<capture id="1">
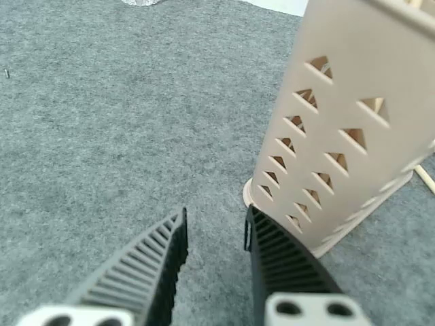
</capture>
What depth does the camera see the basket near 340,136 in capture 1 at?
11.0 centimeters.
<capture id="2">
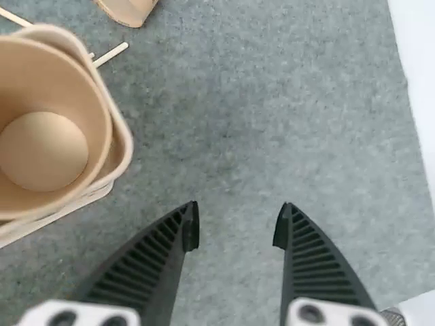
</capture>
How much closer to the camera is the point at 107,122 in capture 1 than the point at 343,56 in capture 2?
18.4 centimeters.
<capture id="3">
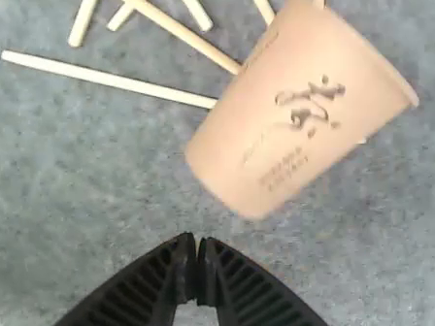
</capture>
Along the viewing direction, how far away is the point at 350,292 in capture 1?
17.9 centimeters.
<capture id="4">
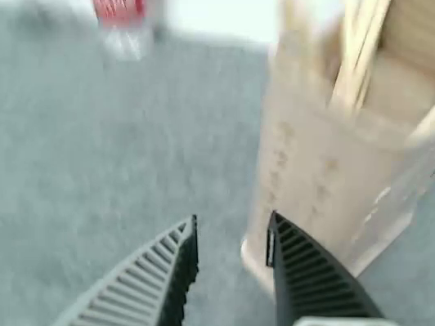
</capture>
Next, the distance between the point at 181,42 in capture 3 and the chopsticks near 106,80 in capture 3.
4.3 centimeters.
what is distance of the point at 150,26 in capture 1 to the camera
29.2 centimeters.
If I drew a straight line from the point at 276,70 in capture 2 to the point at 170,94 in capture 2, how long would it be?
13.5 centimeters.
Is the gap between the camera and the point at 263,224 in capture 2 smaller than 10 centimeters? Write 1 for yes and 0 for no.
0
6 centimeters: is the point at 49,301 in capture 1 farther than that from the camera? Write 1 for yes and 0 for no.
1
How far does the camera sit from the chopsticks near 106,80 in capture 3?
22.7 centimeters.
